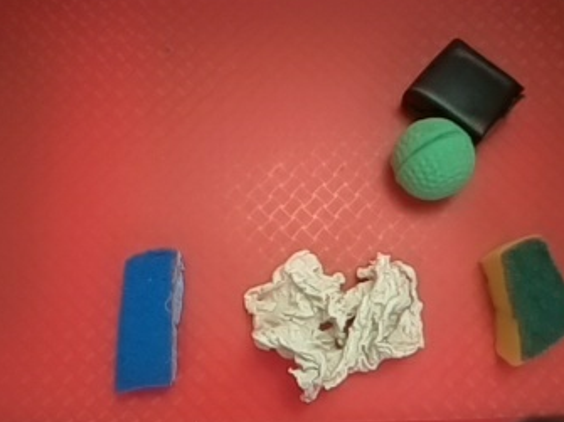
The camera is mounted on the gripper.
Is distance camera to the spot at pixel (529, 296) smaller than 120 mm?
No.
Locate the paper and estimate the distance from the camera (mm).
(335, 320), 270 mm
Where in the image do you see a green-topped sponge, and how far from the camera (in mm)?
(534, 300), 266 mm
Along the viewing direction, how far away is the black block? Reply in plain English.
The camera is 297 mm from the black block.
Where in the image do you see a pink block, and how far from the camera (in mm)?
No pink block in view, so I can't say.
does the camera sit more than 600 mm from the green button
I don't see the green button anywhere in the frame.
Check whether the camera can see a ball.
Yes.
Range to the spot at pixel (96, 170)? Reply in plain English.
About 302 mm.
